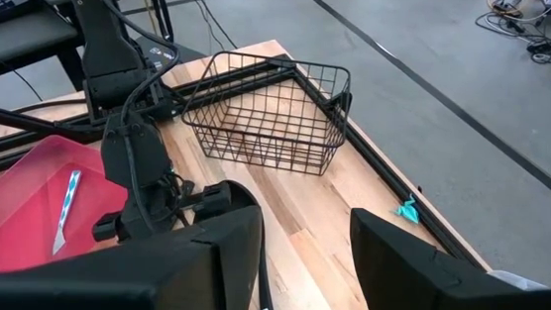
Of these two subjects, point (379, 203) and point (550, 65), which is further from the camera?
point (550, 65)

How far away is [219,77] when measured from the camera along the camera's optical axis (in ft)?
2.615

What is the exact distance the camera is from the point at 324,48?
2.520 metres

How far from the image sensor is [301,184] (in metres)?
0.625

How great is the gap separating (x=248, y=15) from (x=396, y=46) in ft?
4.136

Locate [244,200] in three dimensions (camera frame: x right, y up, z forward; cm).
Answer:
(-5.3, -7.7, 54.3)

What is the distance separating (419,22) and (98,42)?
3.032 meters

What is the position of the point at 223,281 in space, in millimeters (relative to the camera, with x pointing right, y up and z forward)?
(-10, -25, 63)

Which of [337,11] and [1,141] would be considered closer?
[1,141]

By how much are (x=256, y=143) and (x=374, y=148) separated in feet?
0.807

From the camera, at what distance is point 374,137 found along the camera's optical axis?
6.322 ft

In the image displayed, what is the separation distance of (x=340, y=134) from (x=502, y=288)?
2.124 ft

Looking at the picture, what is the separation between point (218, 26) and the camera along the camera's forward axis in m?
2.619

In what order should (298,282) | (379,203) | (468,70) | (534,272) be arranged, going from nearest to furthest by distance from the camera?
(298,282) < (379,203) < (534,272) < (468,70)

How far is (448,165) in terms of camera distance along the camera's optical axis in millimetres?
1803

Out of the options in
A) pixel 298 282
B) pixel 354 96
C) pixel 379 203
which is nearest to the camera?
pixel 298 282

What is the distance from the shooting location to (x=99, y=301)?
34 mm

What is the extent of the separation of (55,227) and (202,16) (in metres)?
2.546

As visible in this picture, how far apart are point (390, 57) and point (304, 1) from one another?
3.449 ft

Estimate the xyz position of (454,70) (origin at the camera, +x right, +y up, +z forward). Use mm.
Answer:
(1320, 620, 2389)

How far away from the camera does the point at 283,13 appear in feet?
9.355

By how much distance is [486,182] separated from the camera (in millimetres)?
1733
